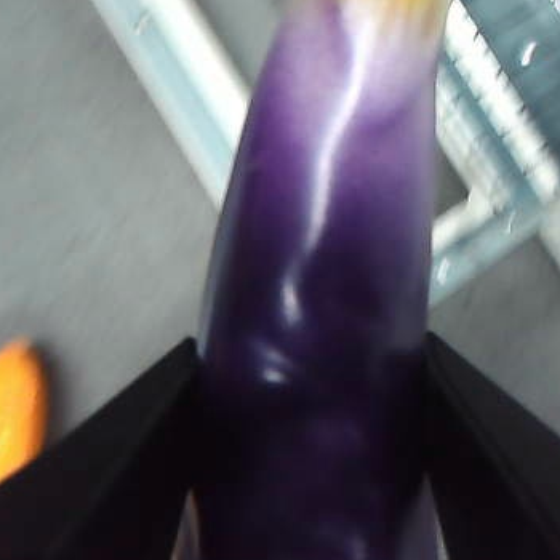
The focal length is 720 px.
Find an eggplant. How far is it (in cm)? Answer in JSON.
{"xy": [309, 484], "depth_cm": 9.1}
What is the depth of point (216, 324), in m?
0.100
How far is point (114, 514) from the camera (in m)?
0.080
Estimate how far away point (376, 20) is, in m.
0.103
